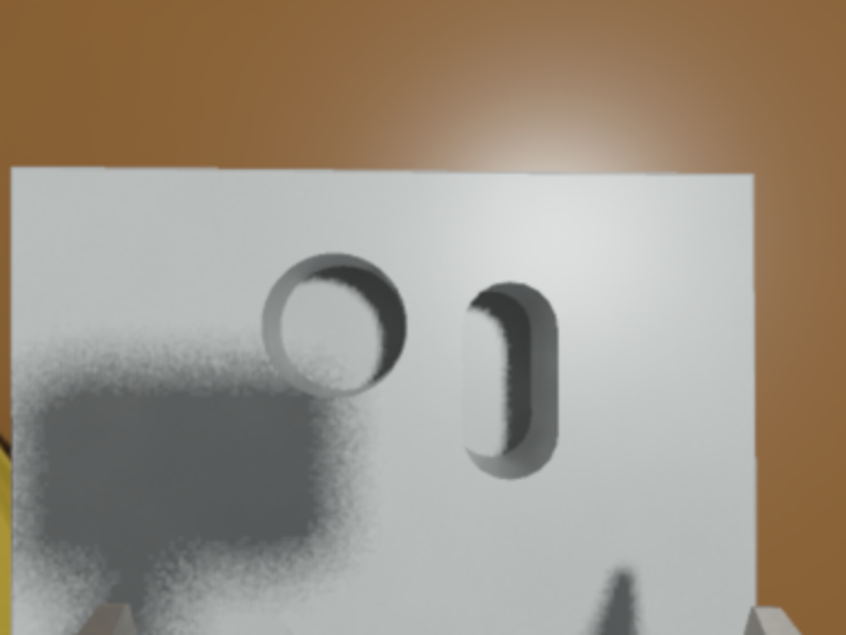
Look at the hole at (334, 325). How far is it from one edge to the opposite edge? About 22 mm
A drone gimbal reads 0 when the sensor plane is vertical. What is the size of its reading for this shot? About 87°
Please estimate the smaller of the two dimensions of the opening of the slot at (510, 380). About 15 mm
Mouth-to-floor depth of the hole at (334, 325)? About 22 mm
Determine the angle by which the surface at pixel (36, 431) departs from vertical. About 90°
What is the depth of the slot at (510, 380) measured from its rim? About 25 mm
